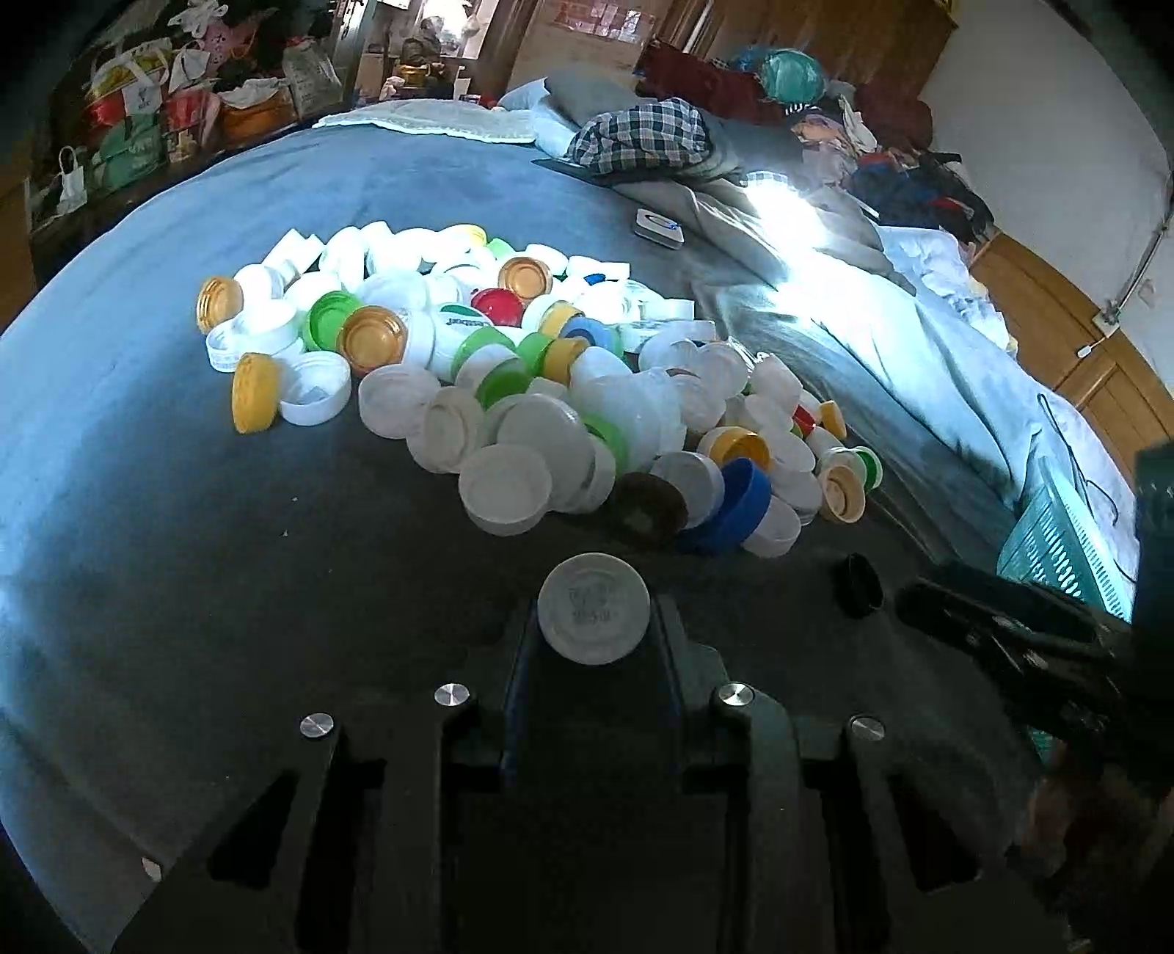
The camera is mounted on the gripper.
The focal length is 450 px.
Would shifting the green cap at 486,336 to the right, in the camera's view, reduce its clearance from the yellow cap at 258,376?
no
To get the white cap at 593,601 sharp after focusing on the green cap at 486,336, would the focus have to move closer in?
yes
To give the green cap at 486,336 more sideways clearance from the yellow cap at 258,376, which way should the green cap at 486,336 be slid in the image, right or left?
right
